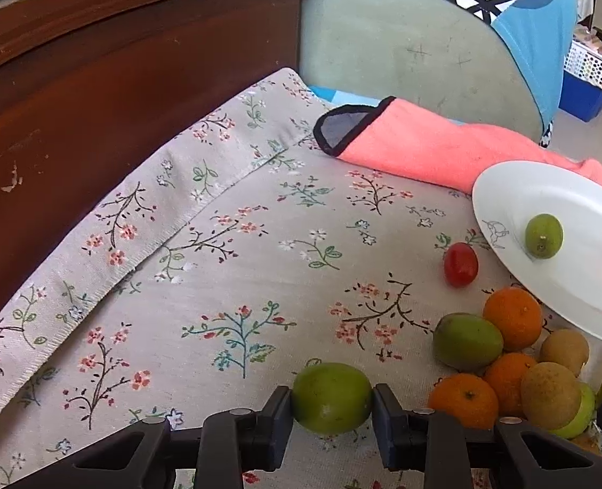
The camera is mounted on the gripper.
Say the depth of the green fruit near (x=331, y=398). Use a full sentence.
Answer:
The green fruit near (x=331, y=398) has a depth from the camera of 5.2 inches.
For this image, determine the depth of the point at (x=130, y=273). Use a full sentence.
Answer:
The point at (x=130, y=273) is at a depth of 9.2 inches.
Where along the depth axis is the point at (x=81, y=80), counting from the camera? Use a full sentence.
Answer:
The point at (x=81, y=80) appears at a camera distance of 7.9 inches.
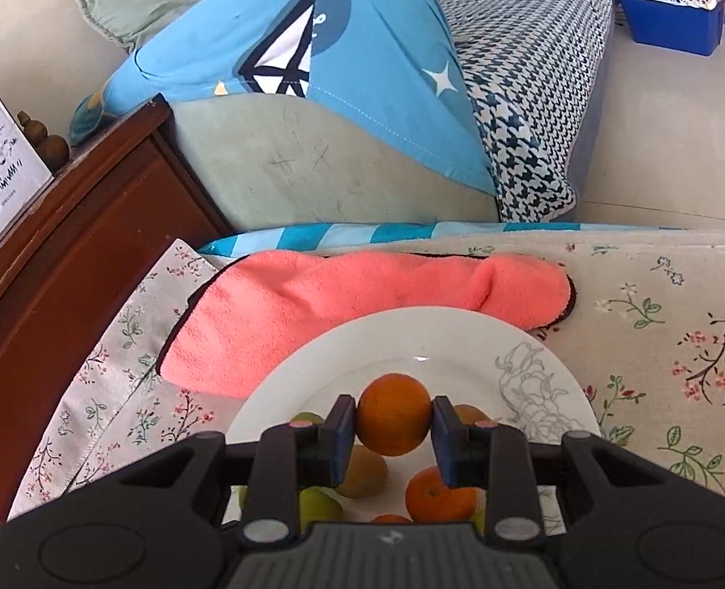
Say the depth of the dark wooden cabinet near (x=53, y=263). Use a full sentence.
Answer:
The dark wooden cabinet near (x=53, y=263) has a depth from the camera of 12.7 inches.
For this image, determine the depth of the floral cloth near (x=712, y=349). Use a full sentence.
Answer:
The floral cloth near (x=712, y=349) is at a depth of 6.4 inches.
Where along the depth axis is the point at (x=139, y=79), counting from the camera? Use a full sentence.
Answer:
The point at (x=139, y=79) appears at a camera distance of 14.5 inches.
